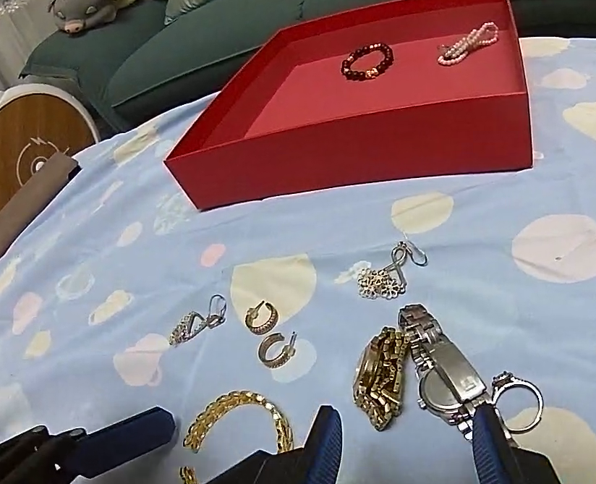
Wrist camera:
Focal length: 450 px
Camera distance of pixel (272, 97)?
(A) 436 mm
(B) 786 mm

(A)

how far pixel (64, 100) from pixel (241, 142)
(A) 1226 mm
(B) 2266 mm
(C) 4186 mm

(A)

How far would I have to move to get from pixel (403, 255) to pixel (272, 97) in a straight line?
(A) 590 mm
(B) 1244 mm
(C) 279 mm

(C)

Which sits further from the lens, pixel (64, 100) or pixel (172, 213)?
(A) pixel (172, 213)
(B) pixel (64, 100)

(B)

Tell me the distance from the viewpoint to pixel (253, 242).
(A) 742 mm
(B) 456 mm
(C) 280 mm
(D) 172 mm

(C)

